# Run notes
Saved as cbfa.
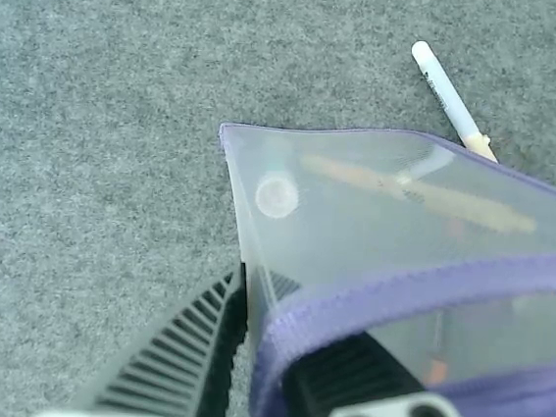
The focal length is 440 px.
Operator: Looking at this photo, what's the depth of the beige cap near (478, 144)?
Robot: About 28.2 centimeters.
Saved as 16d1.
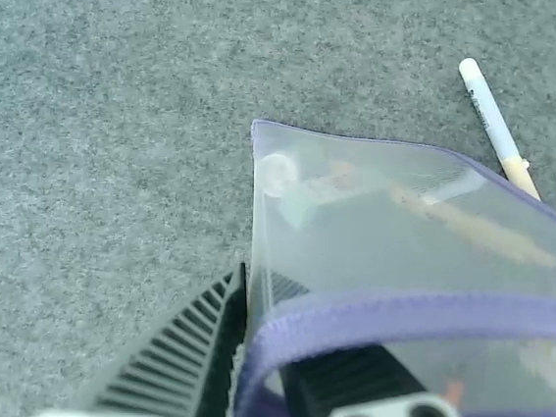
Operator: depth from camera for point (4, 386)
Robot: About 25.9 centimeters.
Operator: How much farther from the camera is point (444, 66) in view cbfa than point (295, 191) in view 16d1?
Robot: 5.0 centimeters.
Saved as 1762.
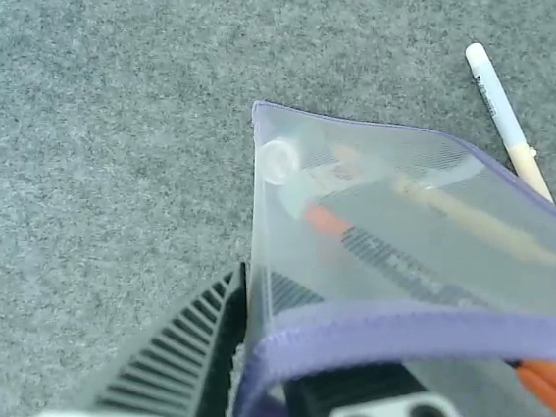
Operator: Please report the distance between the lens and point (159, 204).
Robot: About 26.9 centimeters.
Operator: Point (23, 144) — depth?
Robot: About 26.8 centimeters.
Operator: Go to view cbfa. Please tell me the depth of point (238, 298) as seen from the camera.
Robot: About 12.3 centimeters.
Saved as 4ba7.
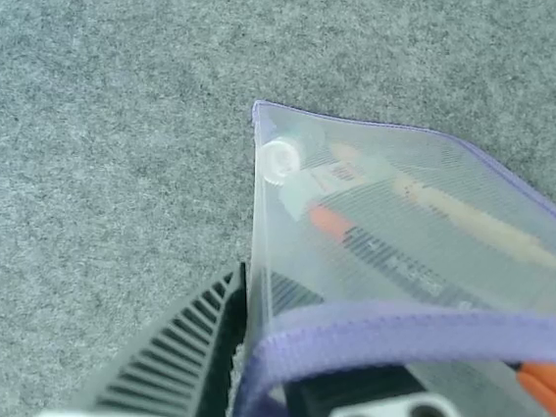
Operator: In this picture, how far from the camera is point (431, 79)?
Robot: About 28.4 centimeters.
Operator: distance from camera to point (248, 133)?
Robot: About 27.5 centimeters.
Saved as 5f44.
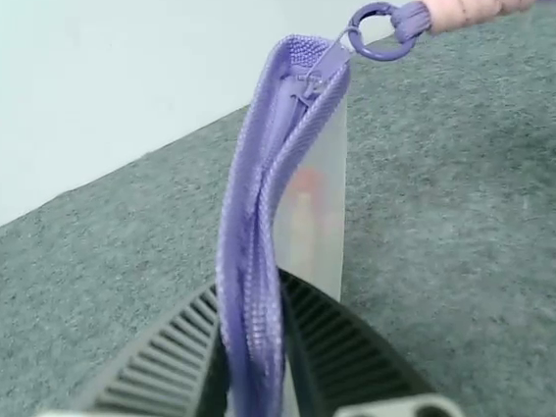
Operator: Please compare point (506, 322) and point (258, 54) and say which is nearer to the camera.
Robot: Point (506, 322).
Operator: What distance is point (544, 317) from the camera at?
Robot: About 28.2 centimeters.
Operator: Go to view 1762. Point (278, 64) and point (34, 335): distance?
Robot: About 21.7 centimeters.
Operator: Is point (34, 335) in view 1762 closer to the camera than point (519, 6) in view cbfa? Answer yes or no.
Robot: Yes.
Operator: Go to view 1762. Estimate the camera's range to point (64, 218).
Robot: About 26.6 centimeters.
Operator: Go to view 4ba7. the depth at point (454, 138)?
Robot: About 28.1 centimeters.
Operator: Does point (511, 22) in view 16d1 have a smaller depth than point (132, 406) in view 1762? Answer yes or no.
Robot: No.
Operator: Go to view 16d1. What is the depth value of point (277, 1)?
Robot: About 29.3 centimeters.
